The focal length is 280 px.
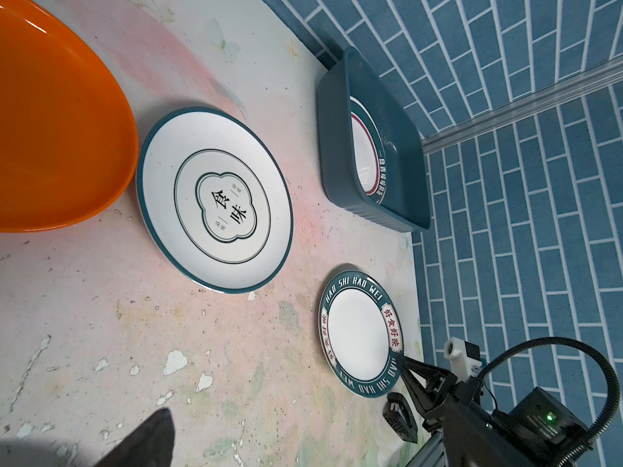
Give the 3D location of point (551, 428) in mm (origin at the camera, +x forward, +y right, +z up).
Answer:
(310, 283, -214)

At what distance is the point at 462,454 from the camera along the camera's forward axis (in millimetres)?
77

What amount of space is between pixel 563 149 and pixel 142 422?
0.878 metres

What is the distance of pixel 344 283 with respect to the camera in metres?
0.441

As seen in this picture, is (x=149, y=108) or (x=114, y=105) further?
(x=149, y=108)

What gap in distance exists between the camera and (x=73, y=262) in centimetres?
19.6

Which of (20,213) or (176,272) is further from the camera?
(176,272)

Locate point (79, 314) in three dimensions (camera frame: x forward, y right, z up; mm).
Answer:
(191, -166, -54)

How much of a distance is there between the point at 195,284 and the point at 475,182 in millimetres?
745

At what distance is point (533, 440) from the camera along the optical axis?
1.031 ft

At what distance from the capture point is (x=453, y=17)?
0.496m

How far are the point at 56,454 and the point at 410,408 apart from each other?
0.580m

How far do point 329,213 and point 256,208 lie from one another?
15.7 centimetres

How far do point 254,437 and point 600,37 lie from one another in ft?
2.763

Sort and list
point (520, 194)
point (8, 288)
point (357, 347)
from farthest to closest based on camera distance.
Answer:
point (520, 194) → point (357, 347) → point (8, 288)

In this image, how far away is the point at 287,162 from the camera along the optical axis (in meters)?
0.403

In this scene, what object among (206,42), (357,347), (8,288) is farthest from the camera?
(357,347)

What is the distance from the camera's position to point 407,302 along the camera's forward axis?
0.658 m

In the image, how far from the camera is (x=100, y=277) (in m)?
0.206

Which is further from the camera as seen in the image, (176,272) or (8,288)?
(176,272)

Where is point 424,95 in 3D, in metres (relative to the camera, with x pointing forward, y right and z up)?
(0.664, 0.259, 0.291)

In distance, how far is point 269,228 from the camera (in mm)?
342

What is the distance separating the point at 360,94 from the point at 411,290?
435 mm
